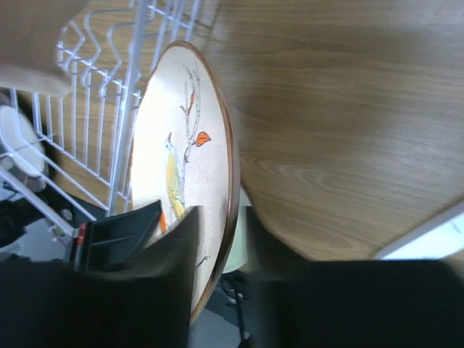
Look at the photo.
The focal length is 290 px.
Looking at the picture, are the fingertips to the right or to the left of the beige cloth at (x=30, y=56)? right
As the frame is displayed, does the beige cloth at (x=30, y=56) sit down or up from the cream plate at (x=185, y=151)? up
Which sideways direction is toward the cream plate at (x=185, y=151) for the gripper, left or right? left
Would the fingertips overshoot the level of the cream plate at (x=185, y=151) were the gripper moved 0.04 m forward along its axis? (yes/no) No.
